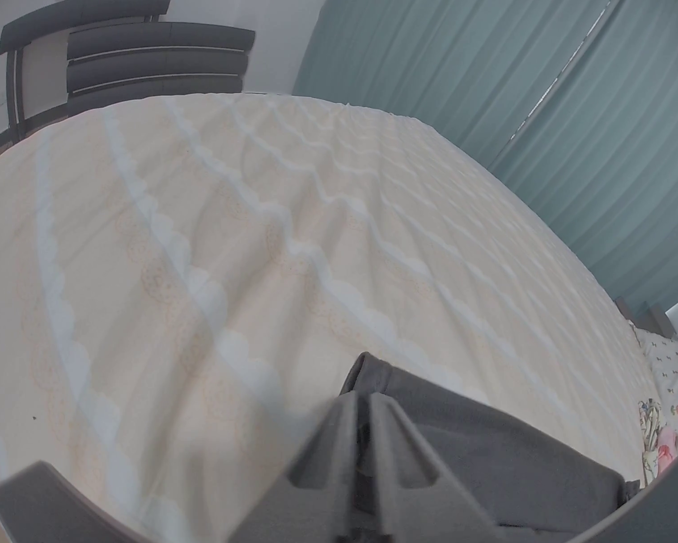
distance from camera to the spot at pixel <330, 376>? Round it. Use a full sentence.
The range from the camera to the spot at pixel <330, 376> is 11 cm.
What is the distance between the camera and the spot at pixel <370, 350>? Round it. Use a full sentence.
From the viewpoint of this photo, the spot at pixel <370, 350> is 13 cm away.
Depth reading at the spot at pixel <489, 431>? Round it. Use a full sentence.
In this image, the depth of the spot at pixel <489, 431> is roughly 10 cm.
Which is nearest the camera out of the spot at pixel <329, 286> and the spot at pixel <226, 291>? Use a full sentence.
Out of the spot at pixel <329, 286> and the spot at pixel <226, 291>, closest to the camera is the spot at pixel <226, 291>.
Tell me whether the spot at pixel <254, 205> is closer to the camera than the spot at pixel <318, 66>. True or false?
true
I'm wondering how far the spot at pixel <318, 66> is from the spot at pixel <489, 431>. Round it. Use a full sentence.
The spot at pixel <489, 431> and the spot at pixel <318, 66> sit about 214 cm from each other.
